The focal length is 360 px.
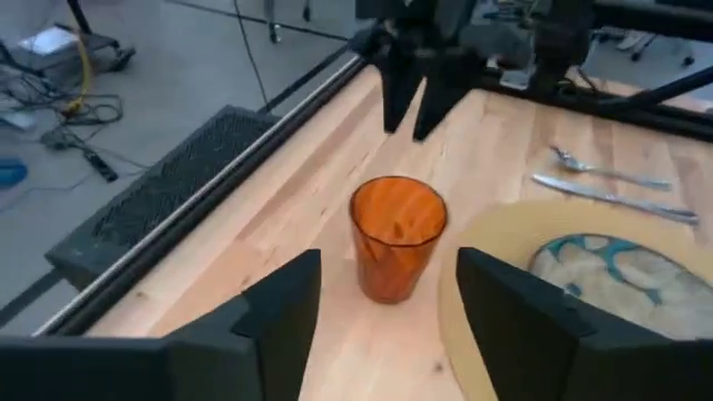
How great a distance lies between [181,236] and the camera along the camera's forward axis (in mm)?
435

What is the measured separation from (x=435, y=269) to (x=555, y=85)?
1.656 feet

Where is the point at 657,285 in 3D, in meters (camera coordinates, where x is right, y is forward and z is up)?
(0.333, 0.399, -0.091)

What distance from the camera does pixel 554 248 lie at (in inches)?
16.51

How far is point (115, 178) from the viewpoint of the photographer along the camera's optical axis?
1.675 meters

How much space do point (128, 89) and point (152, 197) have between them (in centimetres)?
194.0

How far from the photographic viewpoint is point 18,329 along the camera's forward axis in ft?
3.824

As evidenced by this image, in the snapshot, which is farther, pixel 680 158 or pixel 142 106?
pixel 142 106

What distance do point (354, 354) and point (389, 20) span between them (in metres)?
0.307

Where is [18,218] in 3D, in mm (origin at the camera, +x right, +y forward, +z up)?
(-1428, 1494, -60)

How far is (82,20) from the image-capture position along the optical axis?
249.1cm

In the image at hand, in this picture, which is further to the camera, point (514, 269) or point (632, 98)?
point (632, 98)

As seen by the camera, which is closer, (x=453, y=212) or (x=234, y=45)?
(x=453, y=212)

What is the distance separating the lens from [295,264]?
0.092m

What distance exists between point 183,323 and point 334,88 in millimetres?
497

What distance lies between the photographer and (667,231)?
47.4 centimetres

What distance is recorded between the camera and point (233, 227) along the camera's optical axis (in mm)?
450
